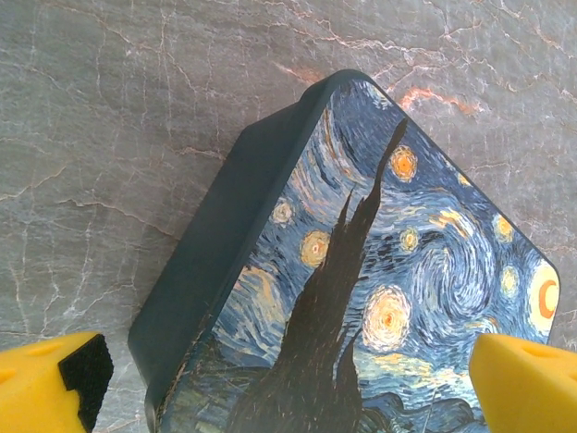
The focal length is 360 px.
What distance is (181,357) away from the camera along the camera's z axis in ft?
0.308

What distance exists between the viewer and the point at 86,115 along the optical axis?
0.474 ft

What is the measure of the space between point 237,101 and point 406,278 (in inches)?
4.48

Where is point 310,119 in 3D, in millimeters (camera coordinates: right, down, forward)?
(7, -30, 112)

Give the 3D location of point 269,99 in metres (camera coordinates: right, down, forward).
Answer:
(-0.010, -0.060, 0.187)

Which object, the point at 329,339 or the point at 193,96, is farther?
the point at 193,96

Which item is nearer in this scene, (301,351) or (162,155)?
(301,351)

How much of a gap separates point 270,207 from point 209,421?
0.195ft

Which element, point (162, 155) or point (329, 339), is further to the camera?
point (162, 155)

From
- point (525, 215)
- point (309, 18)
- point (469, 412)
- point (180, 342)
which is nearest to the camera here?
point (180, 342)

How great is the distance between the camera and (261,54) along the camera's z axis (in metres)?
0.184

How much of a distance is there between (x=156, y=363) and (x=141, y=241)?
0.208ft

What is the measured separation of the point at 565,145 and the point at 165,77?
37.4 cm

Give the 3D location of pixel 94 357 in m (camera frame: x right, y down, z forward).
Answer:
(-0.047, 0.034, 0.087)

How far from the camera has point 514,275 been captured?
16.8 centimetres

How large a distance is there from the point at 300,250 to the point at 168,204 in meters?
0.079

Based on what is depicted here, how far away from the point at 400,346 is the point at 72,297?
128mm

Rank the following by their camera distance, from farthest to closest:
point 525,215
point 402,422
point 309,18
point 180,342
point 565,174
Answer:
1. point 565,174
2. point 525,215
3. point 309,18
4. point 402,422
5. point 180,342

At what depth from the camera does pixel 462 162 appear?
269mm

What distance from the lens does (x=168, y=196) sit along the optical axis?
6.36 inches

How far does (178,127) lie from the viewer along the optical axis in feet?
0.535

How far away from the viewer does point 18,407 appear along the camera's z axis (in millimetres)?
64

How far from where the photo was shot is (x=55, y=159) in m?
0.139
